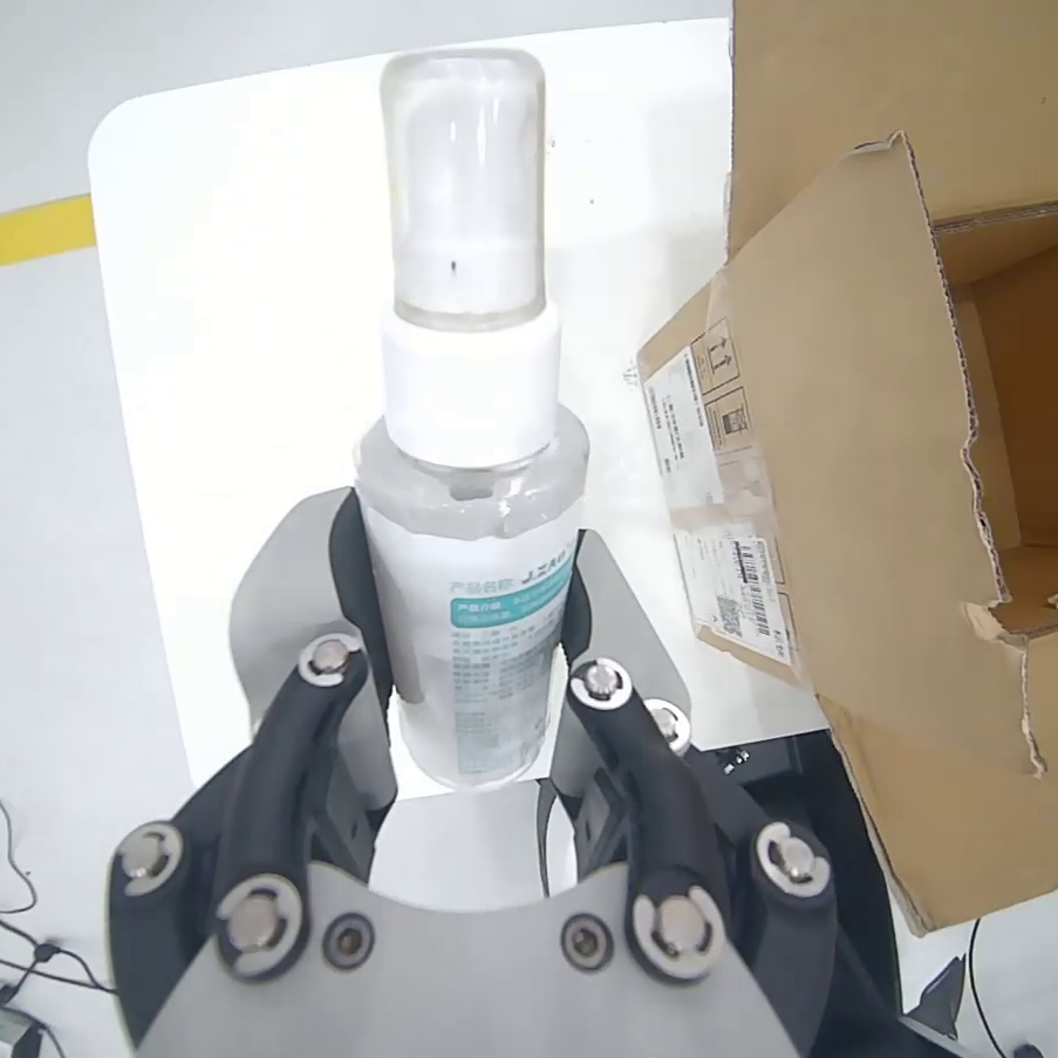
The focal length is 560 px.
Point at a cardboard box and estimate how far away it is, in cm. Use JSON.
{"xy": [949, 405], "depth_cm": 17.5}
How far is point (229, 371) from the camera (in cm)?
43.7
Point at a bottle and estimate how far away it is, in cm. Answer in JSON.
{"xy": [476, 462], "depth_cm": 8.9}
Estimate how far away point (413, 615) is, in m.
0.105
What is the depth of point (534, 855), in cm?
108.6
